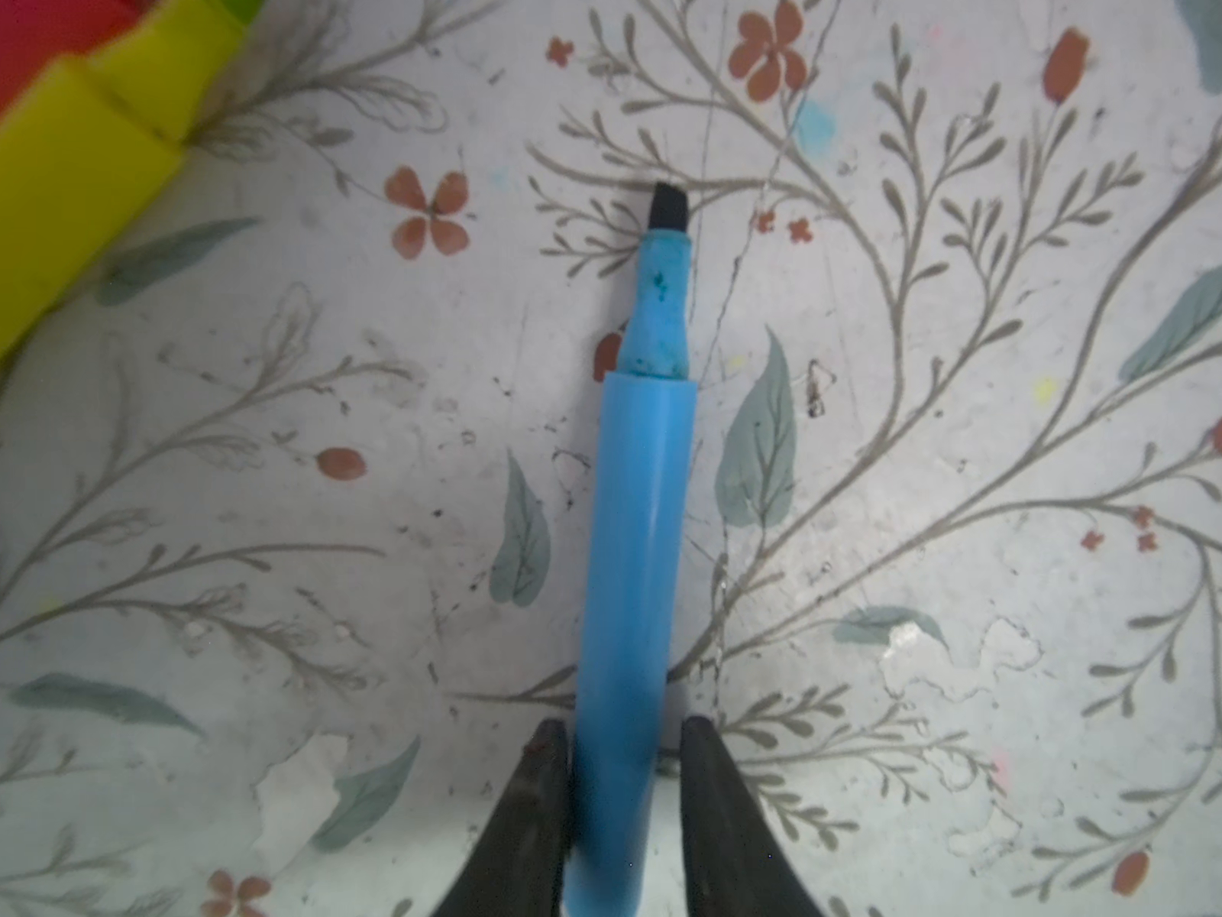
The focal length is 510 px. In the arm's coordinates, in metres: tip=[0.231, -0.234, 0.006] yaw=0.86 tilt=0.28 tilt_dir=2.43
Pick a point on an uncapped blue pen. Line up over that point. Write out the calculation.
Uncapped blue pen: at (637, 516)
Where the gripper would land: (625, 750)
Offset right in the image ≈ 0.002 m
Offset up in the image ≈ 0.044 m
Image right, in the arm's axes = (cos(yaw), sin(yaw)) = (cos(0.86), sin(0.86)) = (0.652, 0.758)
Image up, in the arm's axes = (-sin(yaw), cos(yaw)) = (-0.758, 0.652)
Move = offset right * image right + offset up * image up = 0.002 * (0.652, 0.758) + 0.044 * (-0.758, 0.652) = (-0.032, 0.030) m
New position = tip + move = (0.231, -0.234) + (-0.032, 0.030) = (0.199, -0.204) m
Distance to move = sqrt((-0.032)^2 + 0.030^2) = 0.044 m
Already lined up (within 0.02 m)? 0.044 >= 0.02, so no
